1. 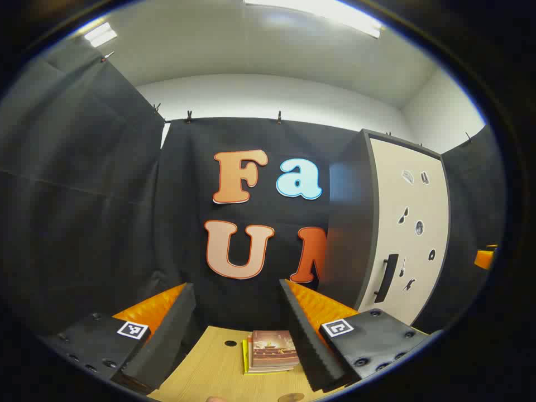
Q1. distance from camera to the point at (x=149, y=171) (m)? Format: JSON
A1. {"result_m": 0.800}

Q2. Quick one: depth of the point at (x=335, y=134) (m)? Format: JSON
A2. {"result_m": 1.048}

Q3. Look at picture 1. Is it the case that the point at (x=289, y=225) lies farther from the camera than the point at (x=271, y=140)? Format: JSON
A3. {"result": false}

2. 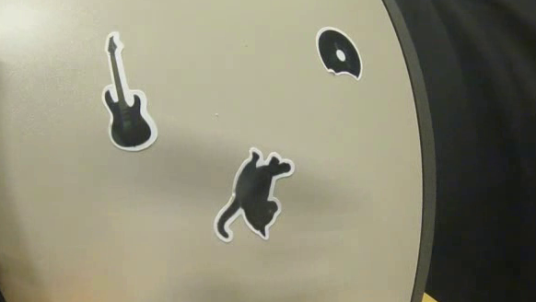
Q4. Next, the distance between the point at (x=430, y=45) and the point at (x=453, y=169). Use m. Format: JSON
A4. {"result_m": 0.493}

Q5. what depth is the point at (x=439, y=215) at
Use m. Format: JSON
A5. {"result_m": 0.889}

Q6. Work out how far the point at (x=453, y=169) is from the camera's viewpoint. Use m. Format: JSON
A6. {"result_m": 0.850}

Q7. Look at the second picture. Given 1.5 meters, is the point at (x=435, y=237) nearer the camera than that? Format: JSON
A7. {"result": true}

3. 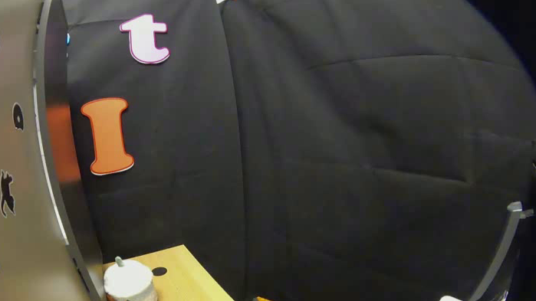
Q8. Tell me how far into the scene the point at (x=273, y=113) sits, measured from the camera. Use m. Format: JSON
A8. {"result_m": 1.001}

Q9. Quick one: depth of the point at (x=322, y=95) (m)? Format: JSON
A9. {"result_m": 0.820}

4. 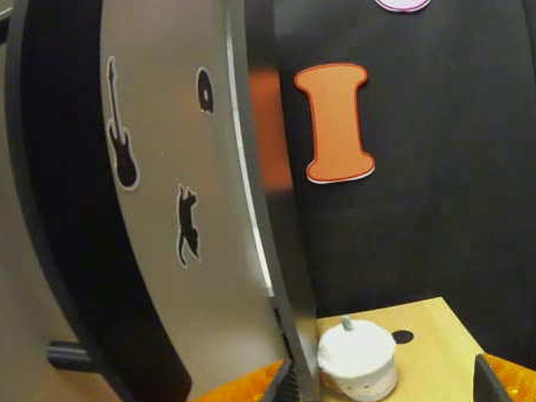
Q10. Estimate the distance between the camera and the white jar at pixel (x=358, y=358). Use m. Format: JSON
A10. {"result_m": 0.538}

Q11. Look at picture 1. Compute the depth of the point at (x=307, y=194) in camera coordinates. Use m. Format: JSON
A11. {"result_m": 0.914}

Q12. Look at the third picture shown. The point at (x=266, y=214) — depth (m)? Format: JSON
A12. {"result_m": 1.037}

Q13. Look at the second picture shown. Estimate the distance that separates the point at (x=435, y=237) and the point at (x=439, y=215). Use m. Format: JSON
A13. {"result_m": 0.090}

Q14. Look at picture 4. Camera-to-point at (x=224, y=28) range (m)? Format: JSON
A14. {"result_m": 0.378}

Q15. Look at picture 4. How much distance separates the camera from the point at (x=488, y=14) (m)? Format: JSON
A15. {"result_m": 0.786}

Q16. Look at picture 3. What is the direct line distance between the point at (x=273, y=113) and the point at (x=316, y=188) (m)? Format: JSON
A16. {"result_m": 0.381}

